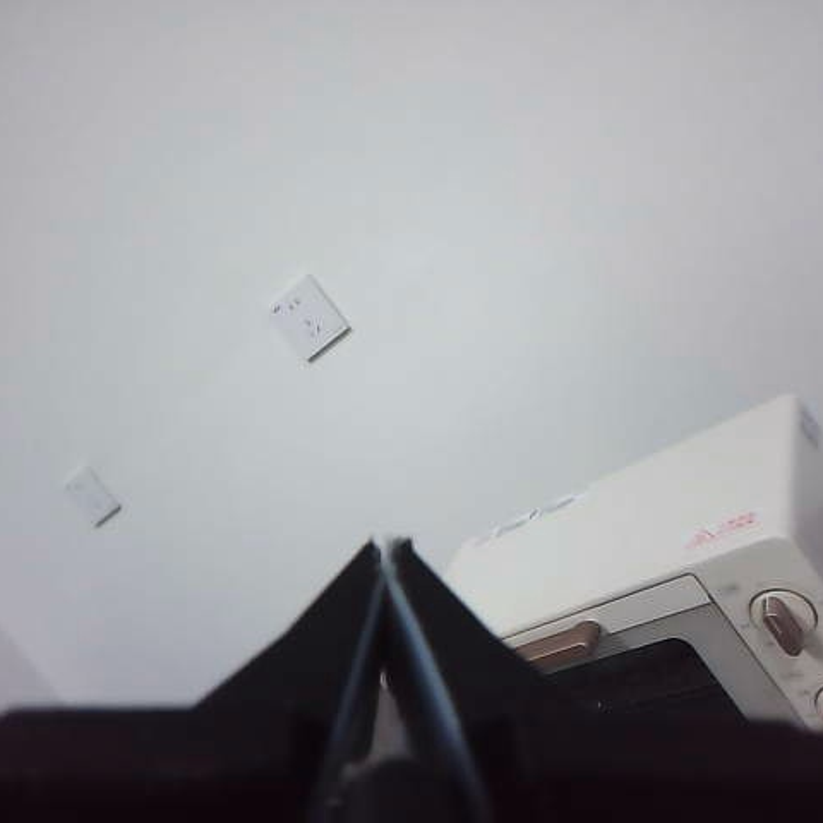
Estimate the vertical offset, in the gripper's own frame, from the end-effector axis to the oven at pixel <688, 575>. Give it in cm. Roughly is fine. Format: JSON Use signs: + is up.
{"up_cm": -20}
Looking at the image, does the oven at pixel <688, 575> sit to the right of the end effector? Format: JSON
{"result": true}
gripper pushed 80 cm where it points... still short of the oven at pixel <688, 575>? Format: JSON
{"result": false}
